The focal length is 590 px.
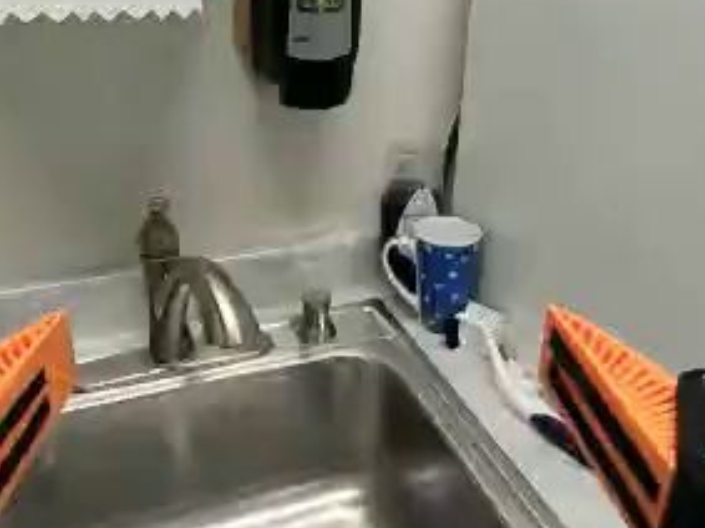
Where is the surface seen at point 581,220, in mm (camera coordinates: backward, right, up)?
(-638, 235, 47)

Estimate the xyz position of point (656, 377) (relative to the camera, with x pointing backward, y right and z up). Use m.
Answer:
(-0.154, 0.072, -0.026)

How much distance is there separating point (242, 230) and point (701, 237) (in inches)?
21.57

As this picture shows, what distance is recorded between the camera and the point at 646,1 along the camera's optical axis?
509 mm

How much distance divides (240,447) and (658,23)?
65.7 centimetres

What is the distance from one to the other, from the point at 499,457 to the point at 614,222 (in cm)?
26.5

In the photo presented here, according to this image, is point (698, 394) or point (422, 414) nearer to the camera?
point (698, 394)

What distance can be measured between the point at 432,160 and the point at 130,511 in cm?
61.1

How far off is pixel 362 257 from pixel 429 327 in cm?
14.3

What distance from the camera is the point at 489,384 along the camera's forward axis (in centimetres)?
75.6

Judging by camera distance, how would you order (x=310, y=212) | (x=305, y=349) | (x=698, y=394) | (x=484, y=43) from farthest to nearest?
(x=310, y=212) → (x=305, y=349) → (x=484, y=43) → (x=698, y=394)

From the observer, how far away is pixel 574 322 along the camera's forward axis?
17.3 centimetres

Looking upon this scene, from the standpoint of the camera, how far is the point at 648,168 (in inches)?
21.44

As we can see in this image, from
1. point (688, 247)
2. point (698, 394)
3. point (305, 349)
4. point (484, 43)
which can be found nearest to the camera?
point (698, 394)

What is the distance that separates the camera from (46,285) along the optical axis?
74.8 centimetres

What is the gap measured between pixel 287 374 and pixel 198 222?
0.774 feet

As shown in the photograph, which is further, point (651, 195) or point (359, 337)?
point (359, 337)

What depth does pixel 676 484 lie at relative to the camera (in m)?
0.13

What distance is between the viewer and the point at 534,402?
71.1 cm

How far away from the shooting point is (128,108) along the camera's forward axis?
2.289 feet

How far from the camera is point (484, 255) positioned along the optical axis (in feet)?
2.69

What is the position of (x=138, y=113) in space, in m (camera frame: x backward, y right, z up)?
(-0.704, -0.266, 0.186)

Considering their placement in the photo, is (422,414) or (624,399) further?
(422,414)
